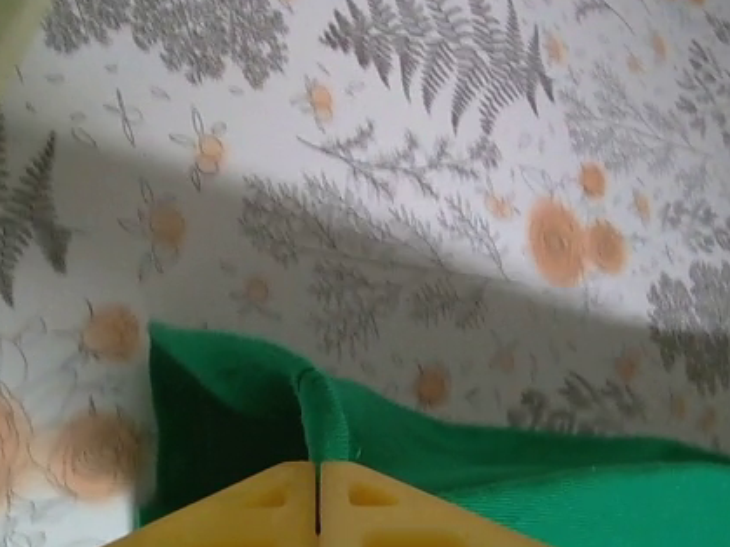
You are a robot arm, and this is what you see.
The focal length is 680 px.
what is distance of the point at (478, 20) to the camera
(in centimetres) Estimated at 36.9 centimetres.
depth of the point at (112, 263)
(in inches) Looks like 8.9 inches.
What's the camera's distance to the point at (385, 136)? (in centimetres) About 31.3 centimetres from the camera.
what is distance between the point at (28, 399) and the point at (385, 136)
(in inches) That's roughly 7.4 inches.
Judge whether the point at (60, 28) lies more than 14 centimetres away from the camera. yes
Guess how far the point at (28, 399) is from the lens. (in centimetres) Estimated at 20.3 centimetres.
